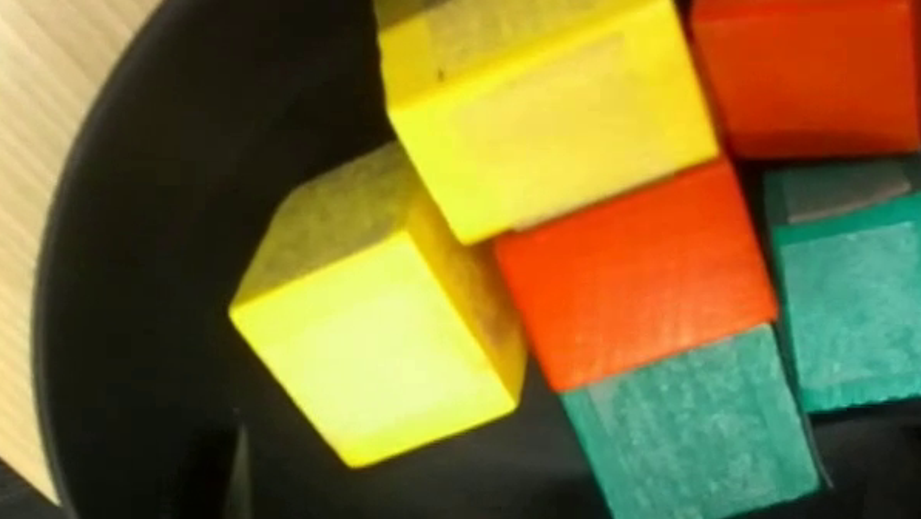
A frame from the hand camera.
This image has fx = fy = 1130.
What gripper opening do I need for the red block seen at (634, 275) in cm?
around 3.5 centimeters
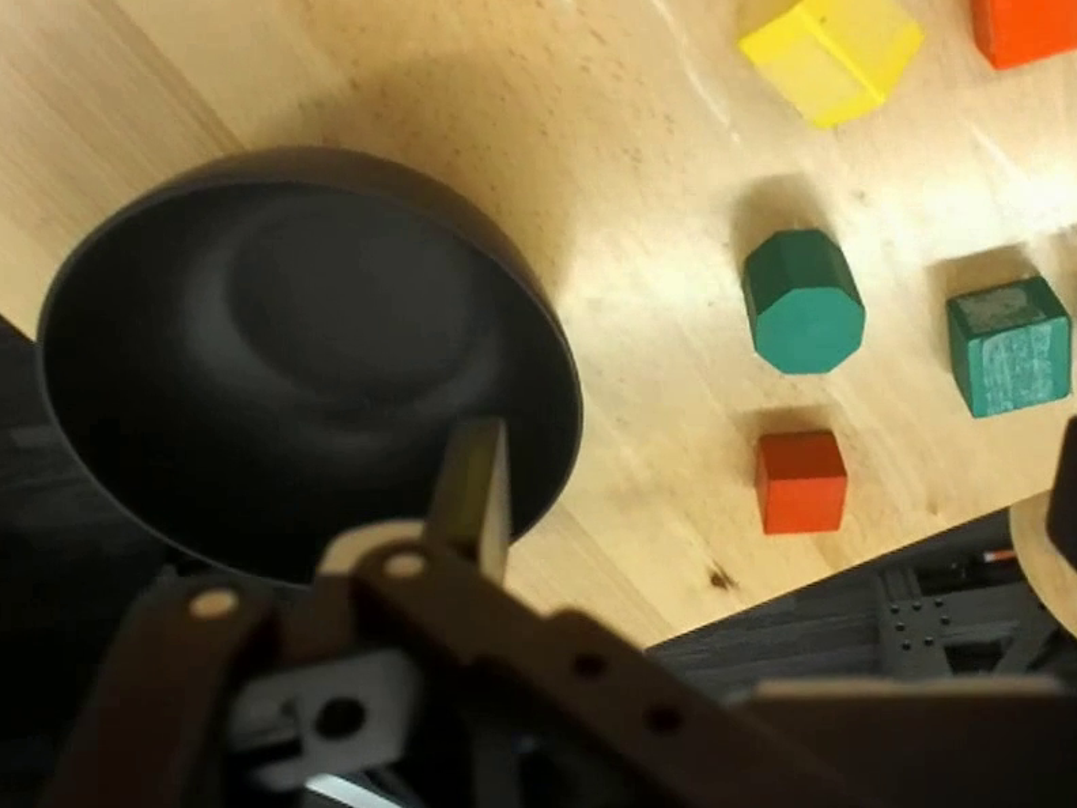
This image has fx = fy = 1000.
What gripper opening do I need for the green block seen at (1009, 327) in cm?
around 4.4 centimeters
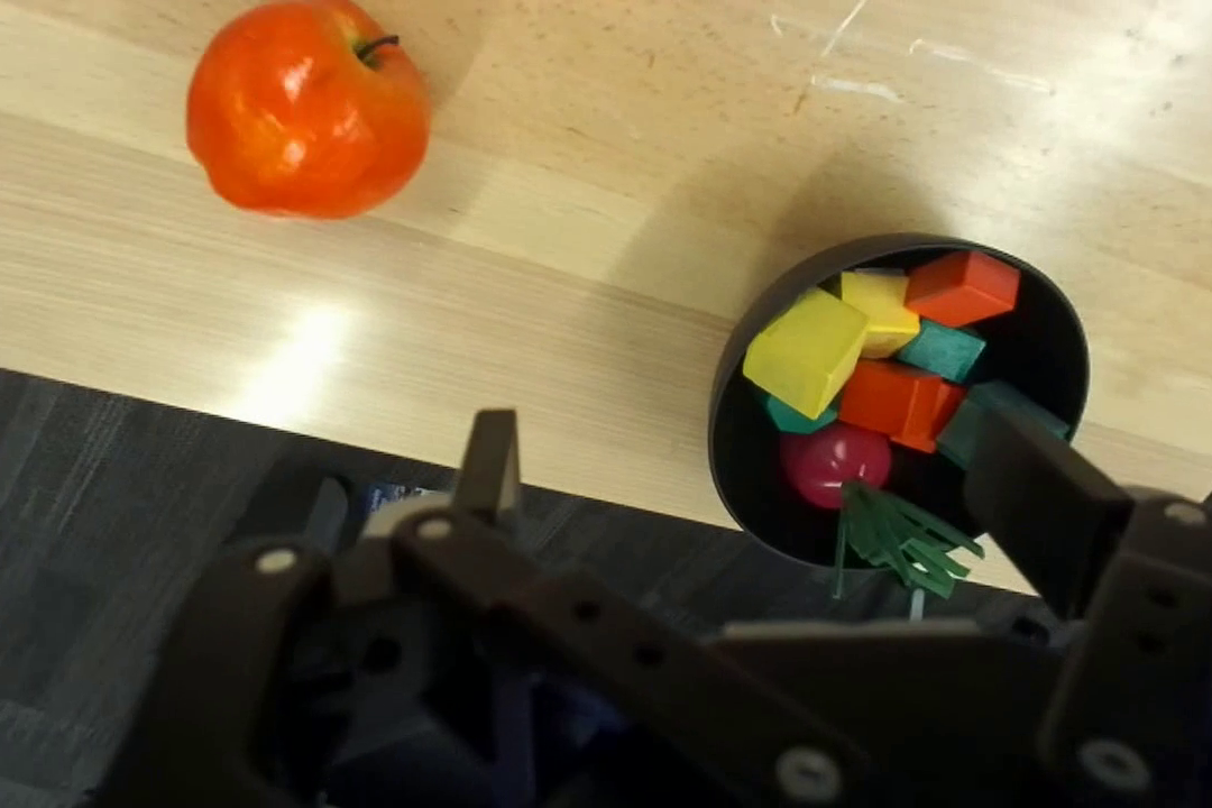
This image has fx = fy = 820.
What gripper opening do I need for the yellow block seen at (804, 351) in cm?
around 4.2 centimeters
